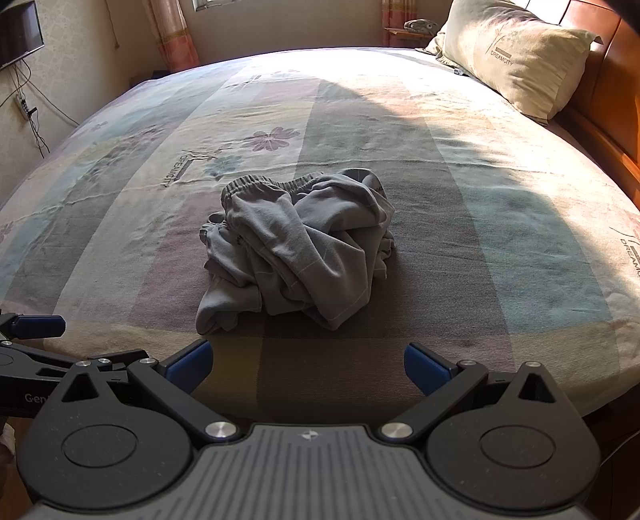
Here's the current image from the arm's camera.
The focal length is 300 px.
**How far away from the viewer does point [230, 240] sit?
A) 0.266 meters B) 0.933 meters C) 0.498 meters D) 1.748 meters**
A

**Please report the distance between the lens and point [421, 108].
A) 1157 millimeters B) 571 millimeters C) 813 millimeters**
B

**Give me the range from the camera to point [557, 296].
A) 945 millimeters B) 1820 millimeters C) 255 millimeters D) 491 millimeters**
C

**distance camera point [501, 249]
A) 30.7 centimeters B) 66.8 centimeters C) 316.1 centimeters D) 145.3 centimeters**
A

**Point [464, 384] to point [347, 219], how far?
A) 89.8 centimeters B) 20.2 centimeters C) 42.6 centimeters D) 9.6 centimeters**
B

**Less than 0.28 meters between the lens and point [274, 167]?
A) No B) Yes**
A

